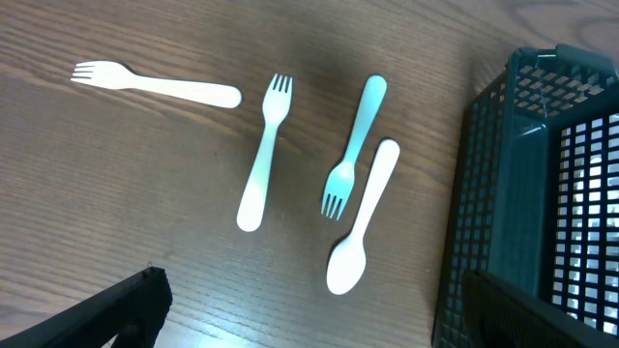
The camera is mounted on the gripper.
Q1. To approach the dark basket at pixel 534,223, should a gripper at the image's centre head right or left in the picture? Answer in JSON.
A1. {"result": "right"}

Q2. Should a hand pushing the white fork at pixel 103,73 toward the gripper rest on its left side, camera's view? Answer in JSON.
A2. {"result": "yes"}

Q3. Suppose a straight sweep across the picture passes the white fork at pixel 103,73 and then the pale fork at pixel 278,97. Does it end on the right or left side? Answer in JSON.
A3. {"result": "right"}

